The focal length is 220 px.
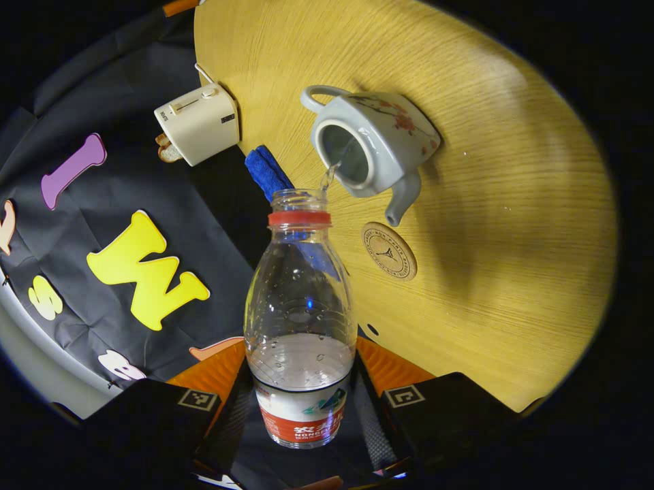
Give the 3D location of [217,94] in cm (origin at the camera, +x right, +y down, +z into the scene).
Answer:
(-18.8, -31.9, 27.1)

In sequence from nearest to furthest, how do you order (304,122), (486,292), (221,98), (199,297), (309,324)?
(309,324) → (486,292) → (304,122) → (221,98) → (199,297)

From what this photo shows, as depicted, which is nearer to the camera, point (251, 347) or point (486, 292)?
point (251, 347)

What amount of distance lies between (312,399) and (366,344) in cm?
5.3

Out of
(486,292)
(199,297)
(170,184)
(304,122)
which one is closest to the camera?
(486,292)

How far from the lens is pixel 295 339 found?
0.087 m

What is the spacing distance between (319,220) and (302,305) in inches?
1.69

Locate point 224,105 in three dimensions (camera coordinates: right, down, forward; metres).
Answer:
(-0.175, -0.291, 0.286)

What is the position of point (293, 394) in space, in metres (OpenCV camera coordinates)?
(-0.014, 0.082, 0.081)

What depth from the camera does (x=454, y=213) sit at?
0.472 feet

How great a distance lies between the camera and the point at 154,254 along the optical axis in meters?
0.457

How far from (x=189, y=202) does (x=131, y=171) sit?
0.735ft

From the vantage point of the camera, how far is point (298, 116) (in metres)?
0.226

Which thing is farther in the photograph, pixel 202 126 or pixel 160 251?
pixel 160 251

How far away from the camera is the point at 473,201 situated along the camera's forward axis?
12.5 cm

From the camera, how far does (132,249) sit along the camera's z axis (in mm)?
425

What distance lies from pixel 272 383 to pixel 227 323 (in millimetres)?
597

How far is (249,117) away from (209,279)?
0.474 metres

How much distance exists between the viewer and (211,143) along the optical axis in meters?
0.370

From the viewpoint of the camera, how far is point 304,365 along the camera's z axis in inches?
3.34

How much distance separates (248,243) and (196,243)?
0.143 m

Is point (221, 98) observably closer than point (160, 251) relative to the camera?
Yes

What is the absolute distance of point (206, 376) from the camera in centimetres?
7.7
